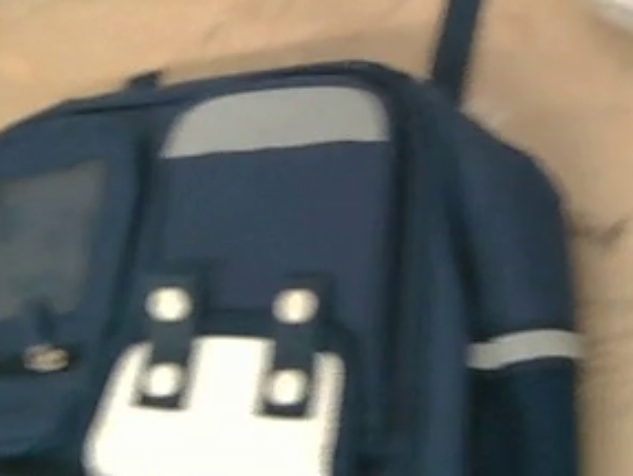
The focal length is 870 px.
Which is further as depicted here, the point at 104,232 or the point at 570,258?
the point at 104,232

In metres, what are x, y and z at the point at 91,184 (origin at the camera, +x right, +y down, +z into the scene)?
(-0.115, -0.029, 0.457)

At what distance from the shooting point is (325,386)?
1.160 feet

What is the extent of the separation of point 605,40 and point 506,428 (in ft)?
0.699

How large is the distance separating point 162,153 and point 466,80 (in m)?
0.166

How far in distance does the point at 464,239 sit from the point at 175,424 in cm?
14.3

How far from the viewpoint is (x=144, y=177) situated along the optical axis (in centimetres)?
43.9

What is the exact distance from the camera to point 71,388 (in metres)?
0.409

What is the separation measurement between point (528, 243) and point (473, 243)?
2.3 centimetres

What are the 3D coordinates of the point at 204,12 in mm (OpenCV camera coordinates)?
(-76, -153, 583)

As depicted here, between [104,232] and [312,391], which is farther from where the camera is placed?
[104,232]

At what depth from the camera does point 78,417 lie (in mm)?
400

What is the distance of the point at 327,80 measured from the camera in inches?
16.26

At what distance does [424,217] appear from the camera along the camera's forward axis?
1.216 ft

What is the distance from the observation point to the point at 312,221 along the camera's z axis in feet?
1.257

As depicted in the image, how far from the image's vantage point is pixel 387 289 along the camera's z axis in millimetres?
361

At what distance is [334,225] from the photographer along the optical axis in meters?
0.378

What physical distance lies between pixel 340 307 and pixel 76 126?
0.201m

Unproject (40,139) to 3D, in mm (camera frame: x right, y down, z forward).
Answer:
(-151, -55, 487)

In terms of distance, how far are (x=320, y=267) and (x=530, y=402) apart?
10.2cm
